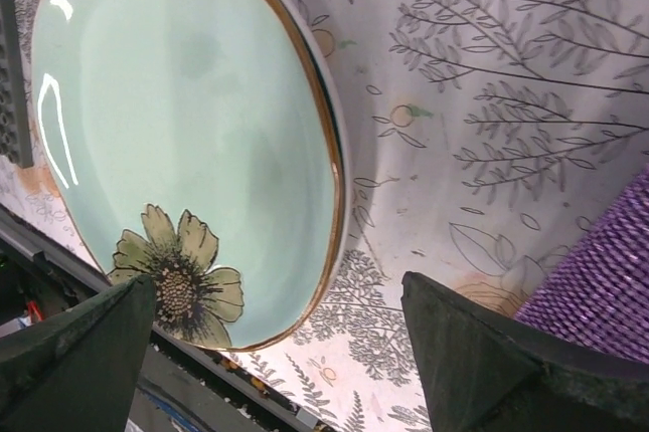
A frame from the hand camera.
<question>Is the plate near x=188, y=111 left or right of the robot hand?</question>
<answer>left</answer>
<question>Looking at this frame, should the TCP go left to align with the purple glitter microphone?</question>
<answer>no</answer>
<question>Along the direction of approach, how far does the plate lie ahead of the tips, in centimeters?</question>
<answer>9.6 cm</answer>
